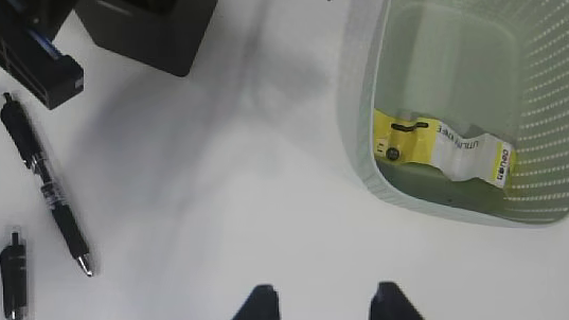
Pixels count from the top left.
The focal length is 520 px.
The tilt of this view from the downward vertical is 13 deg.
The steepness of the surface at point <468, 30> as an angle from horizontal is 3 deg.
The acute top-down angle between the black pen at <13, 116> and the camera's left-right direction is 62 deg.
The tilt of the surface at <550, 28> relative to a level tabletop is 83 deg.
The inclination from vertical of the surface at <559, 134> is 5 deg.
